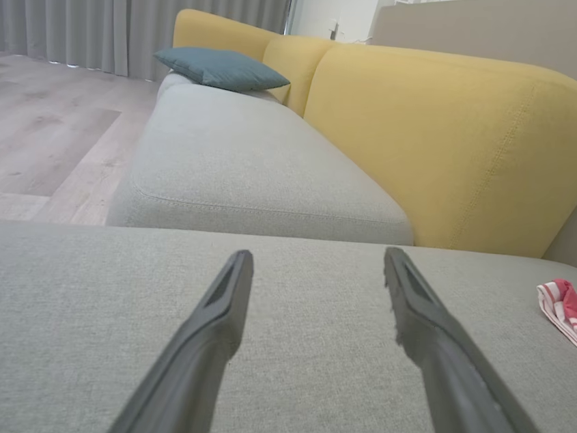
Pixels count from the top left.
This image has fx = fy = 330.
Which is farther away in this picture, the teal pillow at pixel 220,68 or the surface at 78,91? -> The farther one is the surface at 78,91.
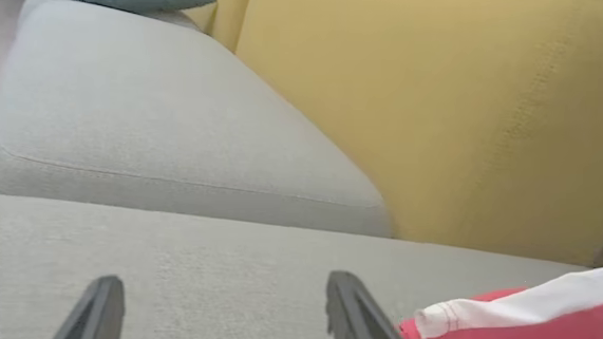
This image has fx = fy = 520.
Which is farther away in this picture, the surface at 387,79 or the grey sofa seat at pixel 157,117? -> The farther one is the surface at 387,79.
